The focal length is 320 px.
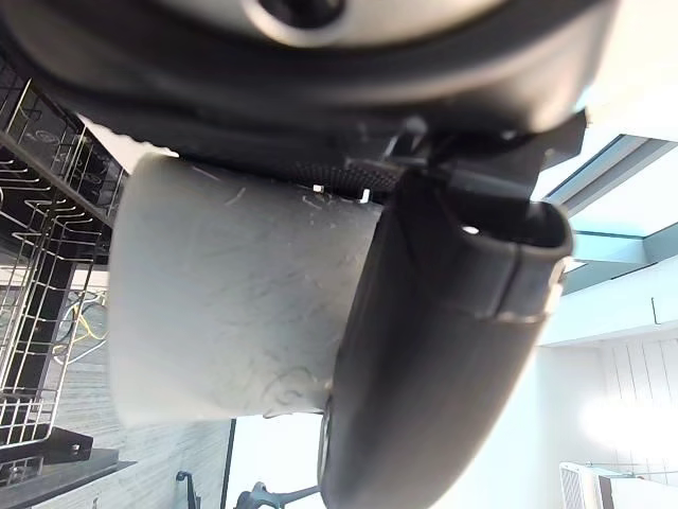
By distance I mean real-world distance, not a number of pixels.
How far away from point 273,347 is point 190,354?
0.064 ft

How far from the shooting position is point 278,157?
6.6 centimetres

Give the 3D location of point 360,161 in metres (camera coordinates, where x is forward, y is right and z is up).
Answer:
(0.060, 0.001, 0.020)

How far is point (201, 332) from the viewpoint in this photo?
0.078 m

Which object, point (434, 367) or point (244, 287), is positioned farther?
point (244, 287)

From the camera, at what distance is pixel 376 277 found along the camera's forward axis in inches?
2.47

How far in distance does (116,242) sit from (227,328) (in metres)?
0.031

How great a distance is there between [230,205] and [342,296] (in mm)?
36

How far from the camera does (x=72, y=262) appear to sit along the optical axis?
56.8 centimetres

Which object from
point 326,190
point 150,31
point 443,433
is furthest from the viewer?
point 326,190

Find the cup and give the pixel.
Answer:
[229,309]

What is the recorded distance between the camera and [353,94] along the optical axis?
4.6 centimetres

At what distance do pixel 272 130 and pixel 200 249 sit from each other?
1.49 inches

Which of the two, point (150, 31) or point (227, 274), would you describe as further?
point (227, 274)

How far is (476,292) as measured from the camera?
1.98 inches

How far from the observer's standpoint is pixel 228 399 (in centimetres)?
8.0

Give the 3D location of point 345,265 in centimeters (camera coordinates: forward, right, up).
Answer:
(8.4, -0.2, 0.0)

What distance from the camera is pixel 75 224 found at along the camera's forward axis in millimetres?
538
